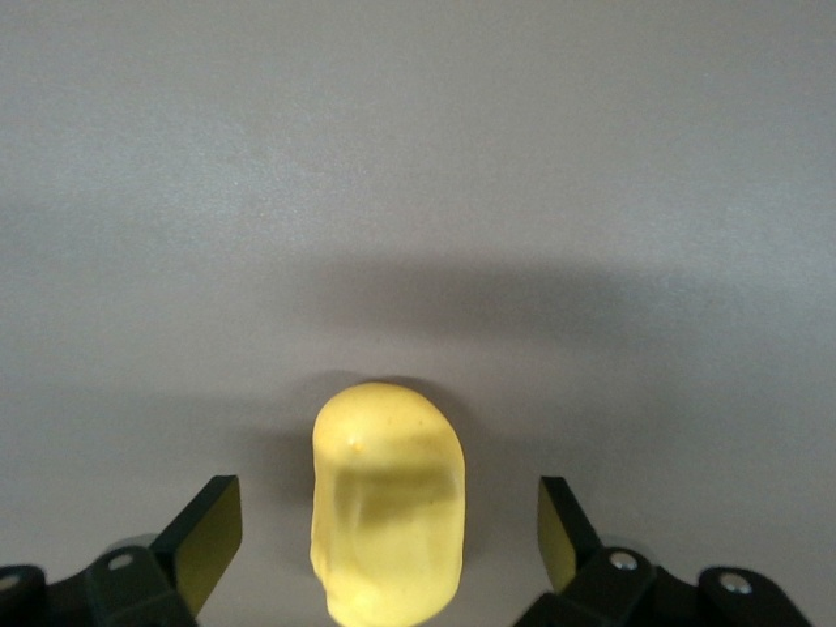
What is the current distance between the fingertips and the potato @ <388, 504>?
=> Approx. 0.015 m.
